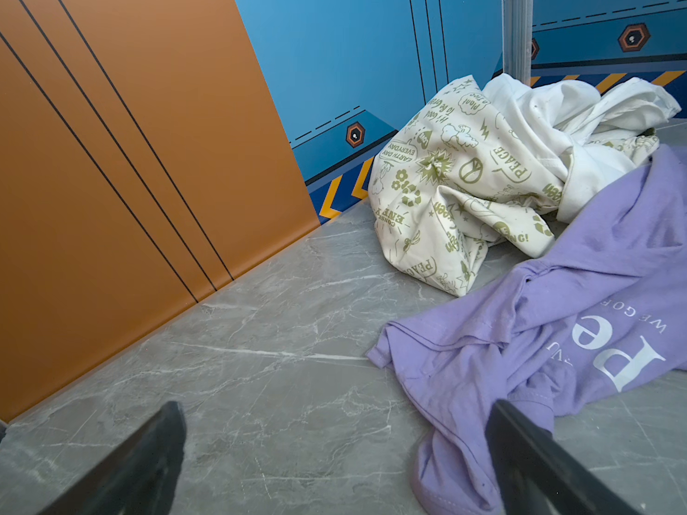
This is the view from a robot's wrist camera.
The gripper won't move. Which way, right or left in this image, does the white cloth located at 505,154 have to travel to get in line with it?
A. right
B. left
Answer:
B.
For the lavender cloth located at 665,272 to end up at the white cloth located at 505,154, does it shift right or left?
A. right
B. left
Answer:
B.
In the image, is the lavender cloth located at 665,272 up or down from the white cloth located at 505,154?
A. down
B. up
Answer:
A.
